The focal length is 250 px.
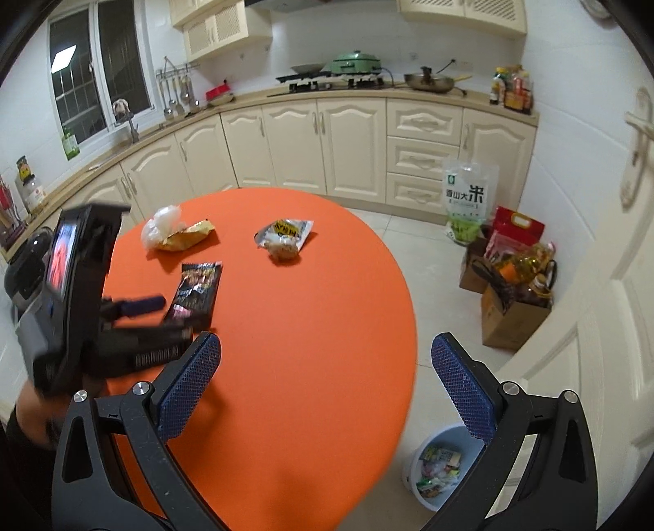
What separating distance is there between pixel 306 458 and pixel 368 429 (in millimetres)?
51

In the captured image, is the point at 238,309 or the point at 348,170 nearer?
the point at 238,309

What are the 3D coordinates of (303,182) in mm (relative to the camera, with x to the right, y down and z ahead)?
(-163, -599, 1803)

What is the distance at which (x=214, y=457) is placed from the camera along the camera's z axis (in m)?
0.14

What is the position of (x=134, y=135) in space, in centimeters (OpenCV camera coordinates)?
(-155.8, -104.4, 142.2)

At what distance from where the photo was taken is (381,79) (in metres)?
1.36

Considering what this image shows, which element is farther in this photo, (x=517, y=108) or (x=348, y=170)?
(x=348, y=170)

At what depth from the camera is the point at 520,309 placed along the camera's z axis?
2.351ft

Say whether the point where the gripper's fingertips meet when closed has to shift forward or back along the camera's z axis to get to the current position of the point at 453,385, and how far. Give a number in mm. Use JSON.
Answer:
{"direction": "back", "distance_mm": 43}

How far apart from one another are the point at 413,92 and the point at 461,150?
1.375 feet

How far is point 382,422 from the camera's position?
0.16 metres

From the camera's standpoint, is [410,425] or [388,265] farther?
[410,425]

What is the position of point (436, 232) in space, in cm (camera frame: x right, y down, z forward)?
(69.9, -19.6, 149.4)

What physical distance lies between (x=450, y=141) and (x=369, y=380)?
1400 millimetres

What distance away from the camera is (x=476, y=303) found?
109.0 cm

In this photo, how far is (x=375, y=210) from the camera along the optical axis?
1.70 m

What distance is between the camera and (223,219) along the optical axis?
15.70 inches

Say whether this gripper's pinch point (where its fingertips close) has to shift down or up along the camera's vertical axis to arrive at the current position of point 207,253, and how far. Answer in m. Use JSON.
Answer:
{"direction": "up", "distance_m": 0.051}

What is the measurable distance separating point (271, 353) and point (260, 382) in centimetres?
3.0

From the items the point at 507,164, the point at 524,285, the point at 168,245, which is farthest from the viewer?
the point at 507,164

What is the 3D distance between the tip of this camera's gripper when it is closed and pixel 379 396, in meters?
0.09

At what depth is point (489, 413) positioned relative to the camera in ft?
0.19

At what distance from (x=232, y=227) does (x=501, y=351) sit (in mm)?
1150

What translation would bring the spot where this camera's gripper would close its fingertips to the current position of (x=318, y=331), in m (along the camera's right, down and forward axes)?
(-0.008, 0.027, 0.101)

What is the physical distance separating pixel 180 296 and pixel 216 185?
74.74 inches

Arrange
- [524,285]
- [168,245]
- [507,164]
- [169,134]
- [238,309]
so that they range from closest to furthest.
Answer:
[238,309]
[168,245]
[524,285]
[507,164]
[169,134]

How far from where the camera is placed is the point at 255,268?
0.30m
